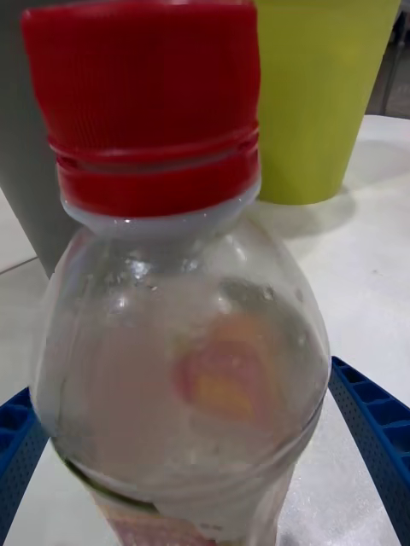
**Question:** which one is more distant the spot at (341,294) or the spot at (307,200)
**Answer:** the spot at (307,200)

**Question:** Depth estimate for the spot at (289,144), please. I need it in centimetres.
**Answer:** 40.5 centimeters

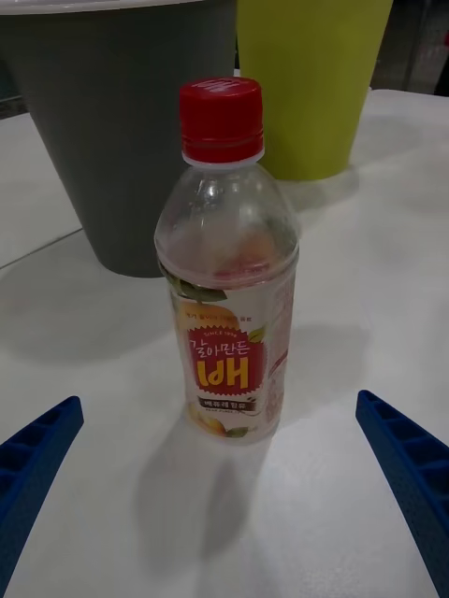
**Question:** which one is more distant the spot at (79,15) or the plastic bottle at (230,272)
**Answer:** the spot at (79,15)

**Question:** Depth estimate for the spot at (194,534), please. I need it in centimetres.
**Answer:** 21.3 centimeters

